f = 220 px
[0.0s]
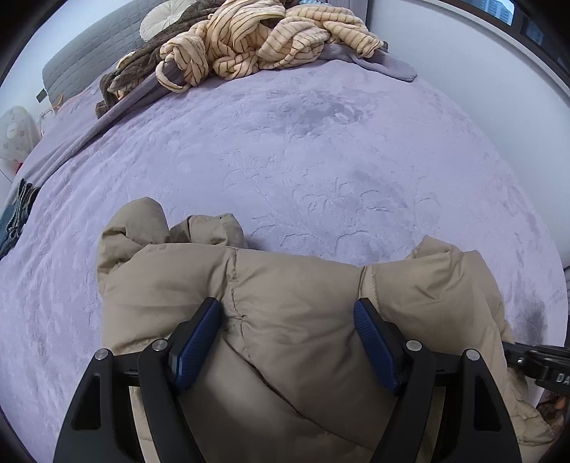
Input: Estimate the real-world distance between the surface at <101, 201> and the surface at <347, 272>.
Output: Approx. 0.366 meters
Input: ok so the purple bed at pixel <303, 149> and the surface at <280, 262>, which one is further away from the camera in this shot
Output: The purple bed at pixel <303, 149>
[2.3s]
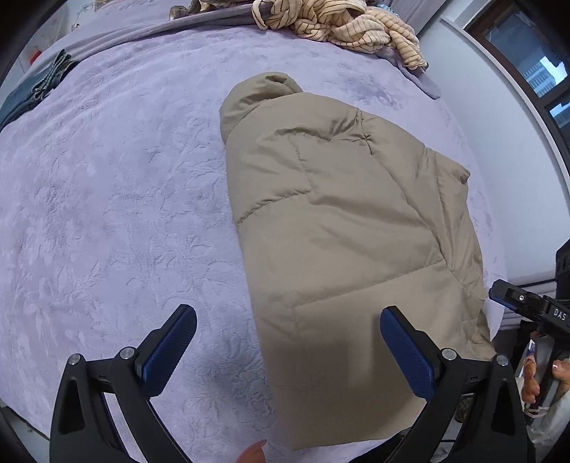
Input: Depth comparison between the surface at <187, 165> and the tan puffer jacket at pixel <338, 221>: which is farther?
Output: The surface at <187, 165>
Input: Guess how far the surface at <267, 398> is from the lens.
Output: Approx. 0.185 meters
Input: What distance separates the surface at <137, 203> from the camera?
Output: Approx. 0.198 meters
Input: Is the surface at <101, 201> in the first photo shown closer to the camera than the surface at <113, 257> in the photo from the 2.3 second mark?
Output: Nope
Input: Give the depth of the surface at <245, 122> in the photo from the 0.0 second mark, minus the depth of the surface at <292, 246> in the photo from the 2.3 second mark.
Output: 0.159 meters
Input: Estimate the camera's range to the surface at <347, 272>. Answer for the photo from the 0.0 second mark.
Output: Approx. 0.132 meters
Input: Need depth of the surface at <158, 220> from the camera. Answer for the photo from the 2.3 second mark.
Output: Approx. 0.196 meters
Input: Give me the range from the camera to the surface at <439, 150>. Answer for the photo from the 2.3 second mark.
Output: Approx. 0.374 meters
